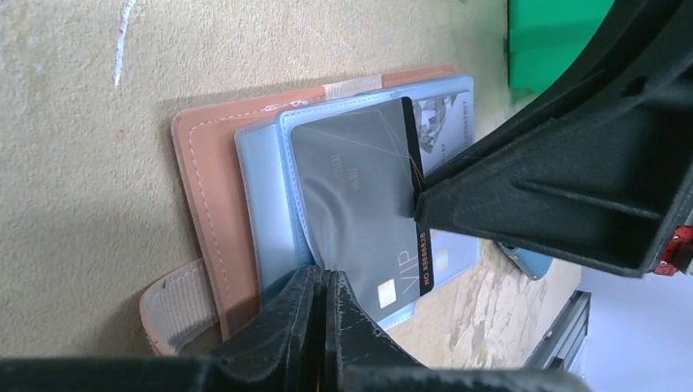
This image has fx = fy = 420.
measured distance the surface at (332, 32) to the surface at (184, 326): 0.113 m
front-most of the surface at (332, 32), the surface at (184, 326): the surface at (184, 326)
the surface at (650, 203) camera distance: 0.143 m
